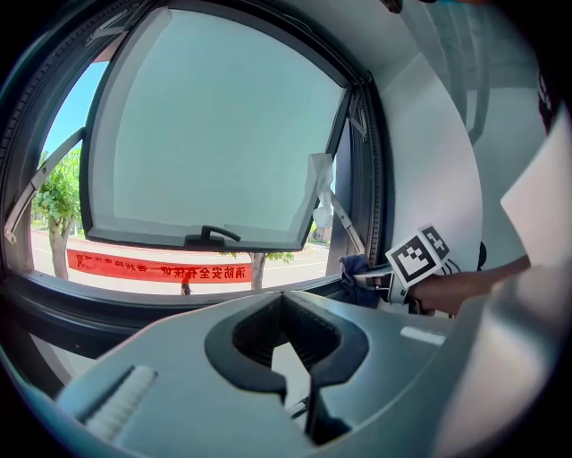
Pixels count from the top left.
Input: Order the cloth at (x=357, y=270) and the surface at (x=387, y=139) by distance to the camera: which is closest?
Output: The cloth at (x=357, y=270).
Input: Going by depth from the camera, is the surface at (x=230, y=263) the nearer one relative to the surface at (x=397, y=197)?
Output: No.
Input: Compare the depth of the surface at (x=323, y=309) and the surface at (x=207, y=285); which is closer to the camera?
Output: The surface at (x=323, y=309).
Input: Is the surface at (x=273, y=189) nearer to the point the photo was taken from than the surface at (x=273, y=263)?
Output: Yes.
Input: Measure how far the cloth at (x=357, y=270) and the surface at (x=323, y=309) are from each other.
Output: 0.250 meters.
